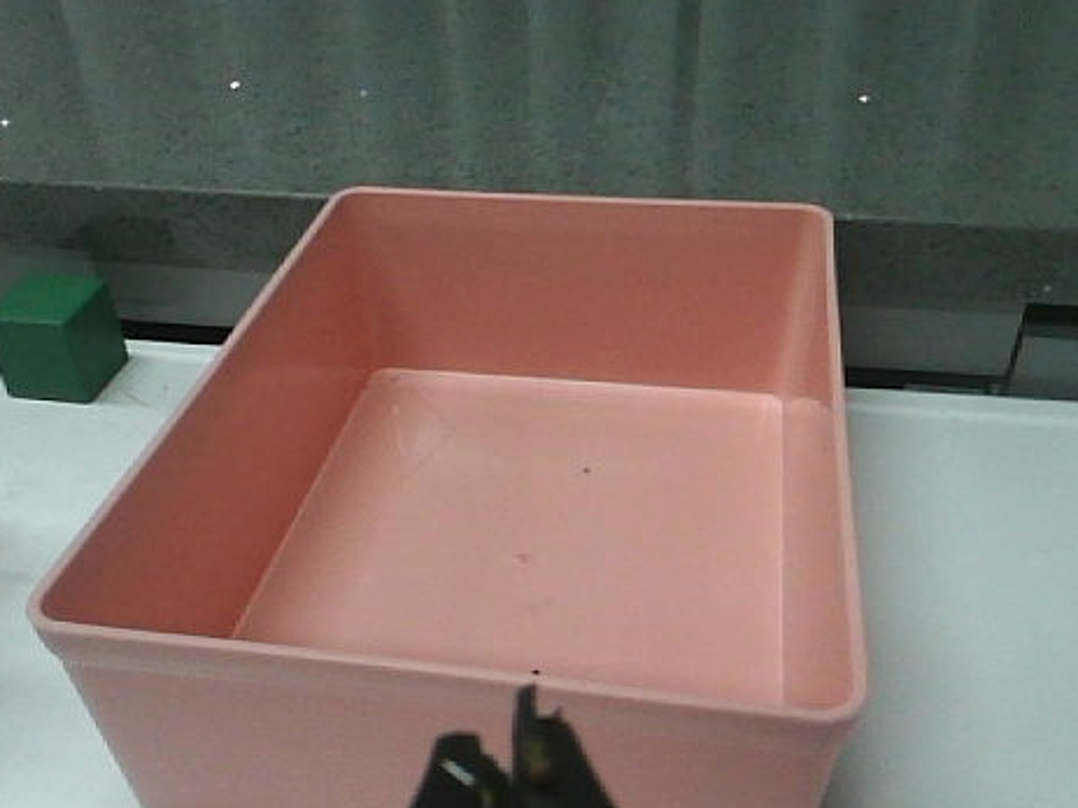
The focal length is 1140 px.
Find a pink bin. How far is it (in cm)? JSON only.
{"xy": [506, 443], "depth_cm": 56.7}
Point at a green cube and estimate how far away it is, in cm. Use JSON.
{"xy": [57, 338], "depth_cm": 59.5}
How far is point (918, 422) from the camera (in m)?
0.573
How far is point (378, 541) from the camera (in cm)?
51.1
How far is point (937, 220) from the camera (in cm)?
53.9
